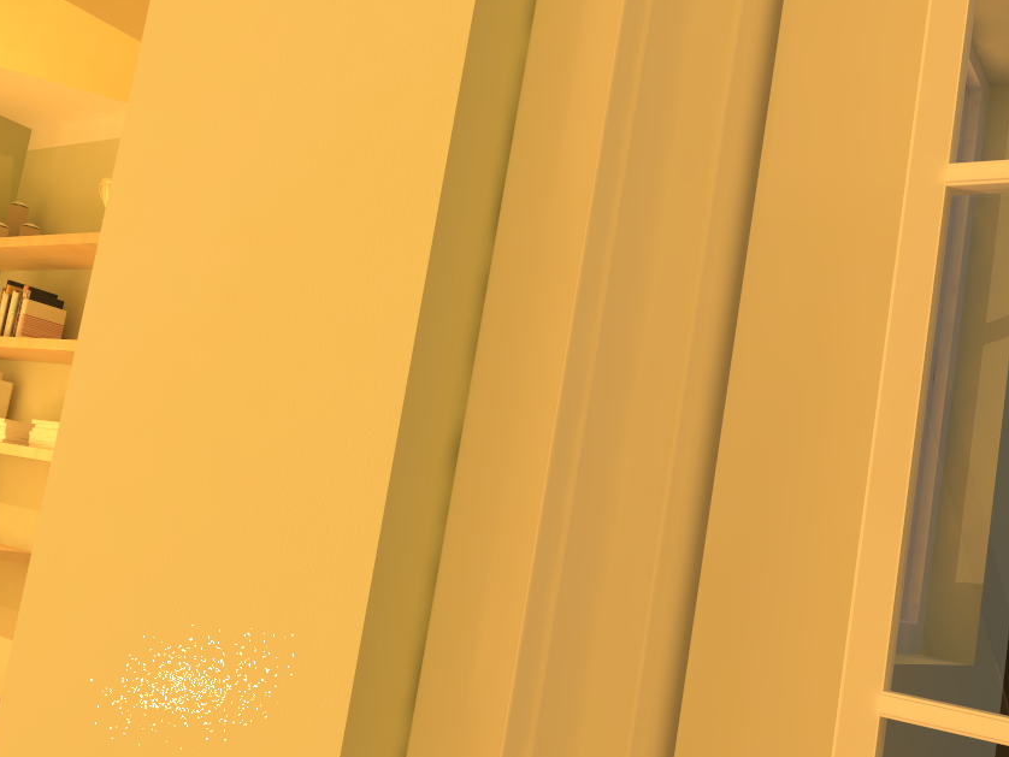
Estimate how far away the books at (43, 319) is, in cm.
419.6
